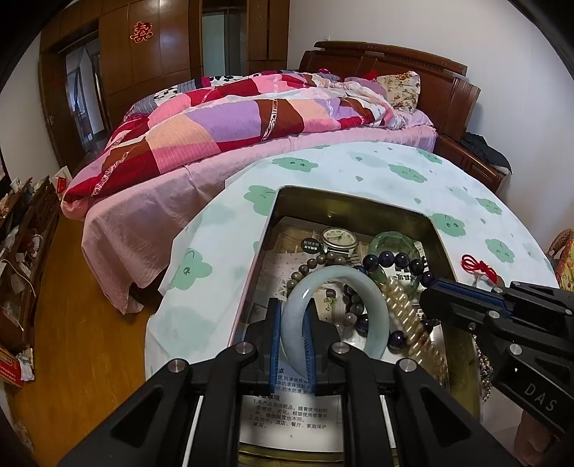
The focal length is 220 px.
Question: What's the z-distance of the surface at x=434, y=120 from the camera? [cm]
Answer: 112.0 cm

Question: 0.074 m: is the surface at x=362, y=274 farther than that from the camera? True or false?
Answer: true

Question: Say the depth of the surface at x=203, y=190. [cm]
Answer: 62.8 cm

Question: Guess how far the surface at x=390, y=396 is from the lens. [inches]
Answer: 2.4 in

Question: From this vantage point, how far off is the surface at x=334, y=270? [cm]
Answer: 12.4 cm

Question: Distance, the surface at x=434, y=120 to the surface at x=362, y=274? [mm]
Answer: 1667 mm

